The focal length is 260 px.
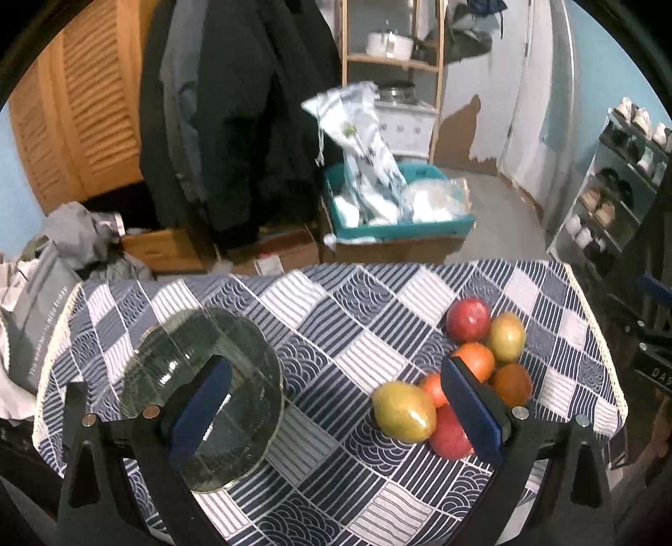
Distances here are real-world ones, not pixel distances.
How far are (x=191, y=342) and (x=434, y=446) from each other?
0.357m

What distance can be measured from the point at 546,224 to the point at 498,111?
83.4 cm

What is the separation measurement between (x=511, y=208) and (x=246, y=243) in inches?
60.52

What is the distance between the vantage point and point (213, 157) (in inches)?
17.63

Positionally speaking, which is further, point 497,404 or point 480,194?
point 480,194

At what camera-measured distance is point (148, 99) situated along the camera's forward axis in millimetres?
357

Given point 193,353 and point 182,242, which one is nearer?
point 193,353

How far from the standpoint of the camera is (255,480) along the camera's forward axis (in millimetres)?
223

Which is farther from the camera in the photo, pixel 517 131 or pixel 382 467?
pixel 517 131

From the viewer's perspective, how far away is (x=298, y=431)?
25.5cm

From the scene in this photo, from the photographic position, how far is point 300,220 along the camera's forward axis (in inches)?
32.52

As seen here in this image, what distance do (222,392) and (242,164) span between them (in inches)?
21.13

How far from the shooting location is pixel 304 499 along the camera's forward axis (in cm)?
20.1

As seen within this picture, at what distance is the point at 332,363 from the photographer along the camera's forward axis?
0.306 metres

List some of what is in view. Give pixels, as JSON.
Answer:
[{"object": "glass bowl", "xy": [250, 392]}]

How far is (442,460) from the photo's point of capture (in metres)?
0.239

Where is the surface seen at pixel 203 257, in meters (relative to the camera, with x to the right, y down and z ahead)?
(-0.473, -0.093, 0.845)

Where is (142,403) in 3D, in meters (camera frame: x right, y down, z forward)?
(-0.286, 0.180, 0.273)
